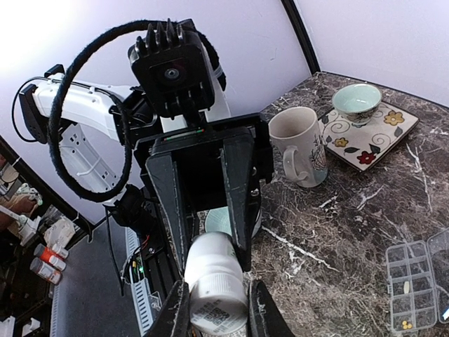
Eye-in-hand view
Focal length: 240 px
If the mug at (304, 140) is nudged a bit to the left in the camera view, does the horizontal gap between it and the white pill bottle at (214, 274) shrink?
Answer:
yes
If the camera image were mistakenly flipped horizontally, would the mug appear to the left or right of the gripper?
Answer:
left
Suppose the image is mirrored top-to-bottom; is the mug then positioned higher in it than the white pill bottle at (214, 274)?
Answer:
no
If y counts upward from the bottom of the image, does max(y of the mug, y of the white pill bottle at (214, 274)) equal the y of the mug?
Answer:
yes
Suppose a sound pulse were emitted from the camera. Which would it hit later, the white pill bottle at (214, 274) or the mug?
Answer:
the mug
